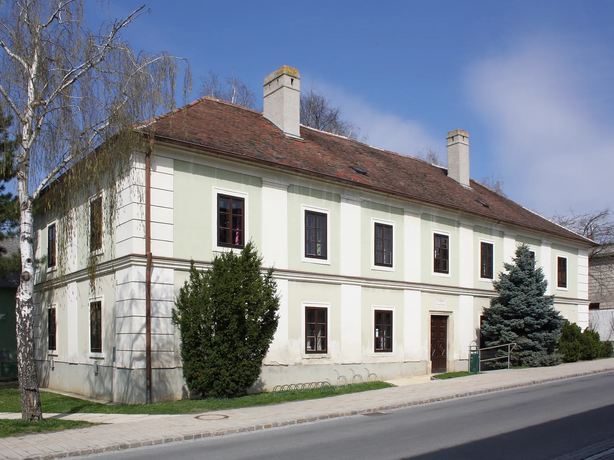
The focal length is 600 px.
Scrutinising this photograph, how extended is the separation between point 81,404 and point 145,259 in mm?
4051

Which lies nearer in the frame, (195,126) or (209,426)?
(209,426)

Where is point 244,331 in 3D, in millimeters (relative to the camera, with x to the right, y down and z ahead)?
(-1571, 2582, 15306)

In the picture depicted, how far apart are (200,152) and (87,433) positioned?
8.44 meters

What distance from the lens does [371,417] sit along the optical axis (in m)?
13.1

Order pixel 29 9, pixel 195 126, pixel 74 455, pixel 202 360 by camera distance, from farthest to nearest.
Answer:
pixel 195 126
pixel 202 360
pixel 29 9
pixel 74 455

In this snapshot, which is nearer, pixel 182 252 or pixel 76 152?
pixel 76 152

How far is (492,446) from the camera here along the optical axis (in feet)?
30.5

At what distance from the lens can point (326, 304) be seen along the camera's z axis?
19690 mm

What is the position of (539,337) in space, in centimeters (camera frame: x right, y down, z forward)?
(939, 436, 2448)

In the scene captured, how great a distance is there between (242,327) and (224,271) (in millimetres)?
1484

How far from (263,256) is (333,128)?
25332 mm

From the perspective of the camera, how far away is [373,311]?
21.2m

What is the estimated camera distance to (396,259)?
22248 mm

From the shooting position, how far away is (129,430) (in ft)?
37.1

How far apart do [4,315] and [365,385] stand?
1640cm

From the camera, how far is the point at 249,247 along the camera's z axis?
15822mm

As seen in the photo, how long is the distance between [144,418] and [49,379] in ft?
33.0

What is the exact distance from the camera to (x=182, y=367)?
15.9 metres

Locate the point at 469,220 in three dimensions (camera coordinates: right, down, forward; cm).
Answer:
(680, -38, 2543)

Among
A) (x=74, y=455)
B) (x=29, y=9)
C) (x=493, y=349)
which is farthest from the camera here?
(x=493, y=349)

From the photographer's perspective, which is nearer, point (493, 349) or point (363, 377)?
point (363, 377)

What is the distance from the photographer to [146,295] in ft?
51.7
